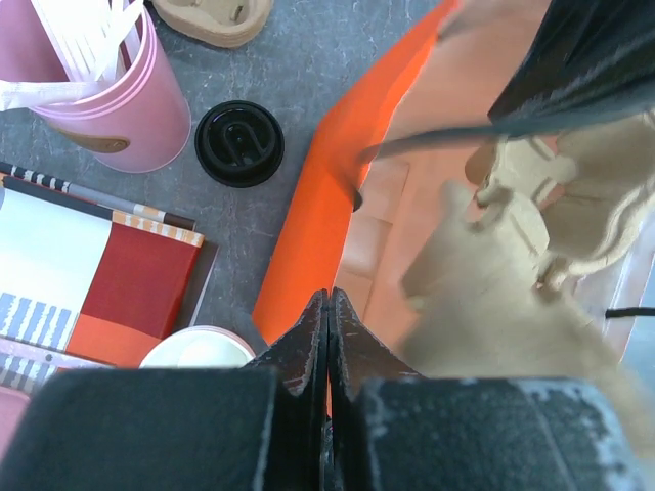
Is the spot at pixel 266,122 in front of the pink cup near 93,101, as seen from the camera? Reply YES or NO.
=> NO
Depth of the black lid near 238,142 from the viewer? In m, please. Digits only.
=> 0.395
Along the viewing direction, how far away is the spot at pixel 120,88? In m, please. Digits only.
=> 0.255
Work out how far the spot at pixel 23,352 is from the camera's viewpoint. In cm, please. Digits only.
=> 35.5
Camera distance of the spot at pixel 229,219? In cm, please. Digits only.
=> 40.4
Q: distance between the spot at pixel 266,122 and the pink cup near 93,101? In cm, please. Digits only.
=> 17.6
